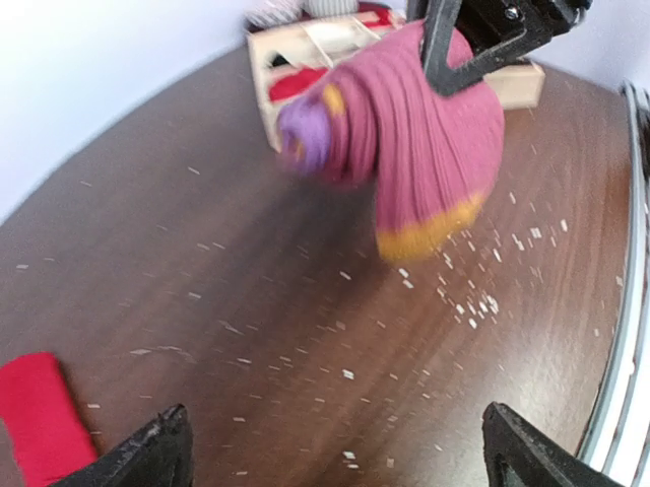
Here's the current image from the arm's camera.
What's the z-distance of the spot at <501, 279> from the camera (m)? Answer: Approximately 0.228 m.
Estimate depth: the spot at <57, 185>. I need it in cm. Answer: Approximately 38.2 cm.
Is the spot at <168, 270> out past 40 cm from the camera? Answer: Nope.
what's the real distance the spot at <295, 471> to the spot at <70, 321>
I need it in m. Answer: Approximately 0.239 m.
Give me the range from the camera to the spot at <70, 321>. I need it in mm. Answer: Approximately 244 mm.
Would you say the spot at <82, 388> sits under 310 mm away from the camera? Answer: Yep.
